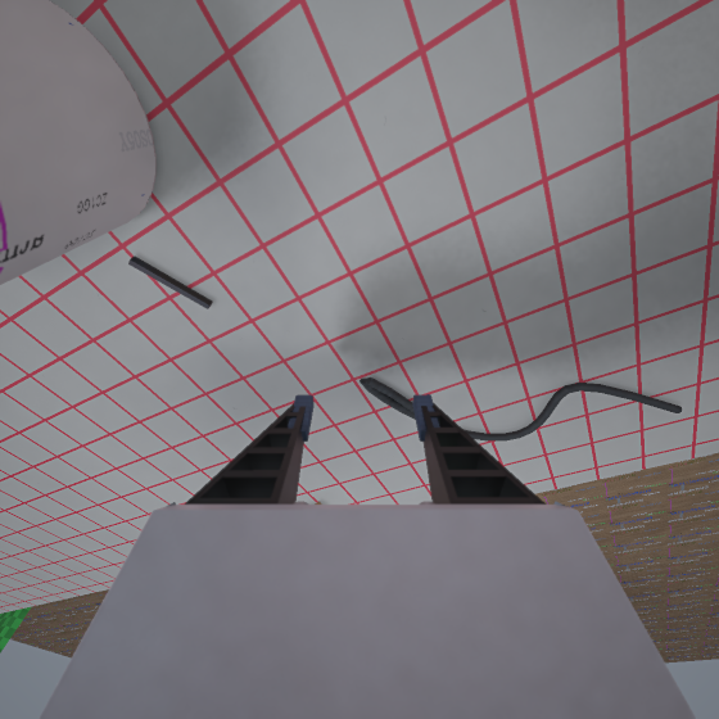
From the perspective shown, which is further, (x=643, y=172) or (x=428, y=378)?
(x=428, y=378)

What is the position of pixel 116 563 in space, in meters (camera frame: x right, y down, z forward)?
(-0.257, 0.215, 0.363)

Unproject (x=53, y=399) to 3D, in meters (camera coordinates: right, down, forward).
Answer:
(-0.195, 0.026, 0.220)

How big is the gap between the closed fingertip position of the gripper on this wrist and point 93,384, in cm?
17.2

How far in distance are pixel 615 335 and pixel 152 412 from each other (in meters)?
0.28

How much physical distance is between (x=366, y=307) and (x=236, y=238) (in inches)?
2.66

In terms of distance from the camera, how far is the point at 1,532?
1.084ft

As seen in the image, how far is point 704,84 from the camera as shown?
0.385 feet

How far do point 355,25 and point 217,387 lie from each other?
0.588 feet

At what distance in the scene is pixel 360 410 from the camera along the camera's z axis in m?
0.22

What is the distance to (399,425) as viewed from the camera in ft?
0.73

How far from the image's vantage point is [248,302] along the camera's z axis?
0.17m

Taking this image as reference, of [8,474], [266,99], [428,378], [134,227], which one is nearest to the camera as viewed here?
[266,99]

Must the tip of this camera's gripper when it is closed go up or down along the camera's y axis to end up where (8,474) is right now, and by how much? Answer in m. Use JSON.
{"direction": "down", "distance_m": 0.071}

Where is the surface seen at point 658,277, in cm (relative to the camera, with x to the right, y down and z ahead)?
(13.7, -3.8, 15.9)

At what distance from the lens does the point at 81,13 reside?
0.11 metres

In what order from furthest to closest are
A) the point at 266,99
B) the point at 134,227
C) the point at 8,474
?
the point at 8,474
the point at 134,227
the point at 266,99

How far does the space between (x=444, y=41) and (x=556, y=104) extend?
0.04 metres

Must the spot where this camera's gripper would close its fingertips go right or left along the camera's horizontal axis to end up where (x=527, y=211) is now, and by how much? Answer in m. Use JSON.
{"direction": "right", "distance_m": 0.068}

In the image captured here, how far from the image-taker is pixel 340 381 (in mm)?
203

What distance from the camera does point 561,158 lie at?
0.13 metres

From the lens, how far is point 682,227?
14.5cm

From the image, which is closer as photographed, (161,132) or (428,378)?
(161,132)

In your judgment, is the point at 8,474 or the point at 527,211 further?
the point at 8,474

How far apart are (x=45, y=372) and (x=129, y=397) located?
4.7 cm

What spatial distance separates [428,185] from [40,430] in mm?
293

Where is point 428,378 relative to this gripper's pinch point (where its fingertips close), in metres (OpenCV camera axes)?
(0.038, -0.008, 0.037)
